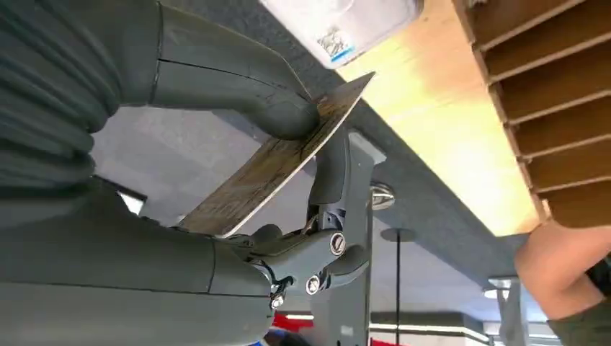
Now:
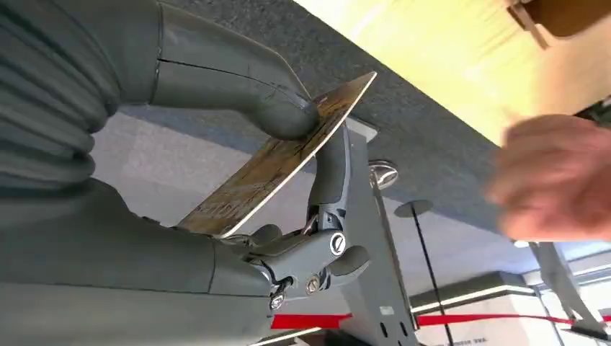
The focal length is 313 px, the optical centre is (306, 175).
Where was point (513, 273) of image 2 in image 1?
[475, 319]
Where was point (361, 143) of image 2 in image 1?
[368, 164]
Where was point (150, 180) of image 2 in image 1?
[158, 141]
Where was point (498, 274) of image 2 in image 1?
[461, 315]
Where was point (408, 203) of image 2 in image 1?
[396, 229]
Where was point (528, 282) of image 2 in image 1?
[486, 331]
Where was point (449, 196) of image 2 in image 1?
[435, 233]
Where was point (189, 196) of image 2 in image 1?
[190, 165]
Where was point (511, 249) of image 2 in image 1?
[480, 297]
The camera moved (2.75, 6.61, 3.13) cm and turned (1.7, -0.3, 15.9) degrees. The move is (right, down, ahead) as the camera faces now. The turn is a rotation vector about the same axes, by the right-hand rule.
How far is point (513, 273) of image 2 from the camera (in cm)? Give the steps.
Match in image 1: (475, 319)
Lens distortion: small
With the camera's turn undone = (475, 319) rotated by (-1.7, 0.3, -15.9) degrees = (514, 278)
Disparity in y = 278 − 273 = 5 px, too small to triangulate
Estimated depth ≈ 461.1 cm
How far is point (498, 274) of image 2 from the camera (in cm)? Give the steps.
Match in image 1: (461, 315)
Lens distortion: small
With the camera's turn undone = (461, 315) rotated by (-1.7, 0.3, -15.9) degrees = (499, 278)
Disparity in y = 278 − 274 = 4 px, too small to triangulate
Estimated depth ≈ 441.6 cm
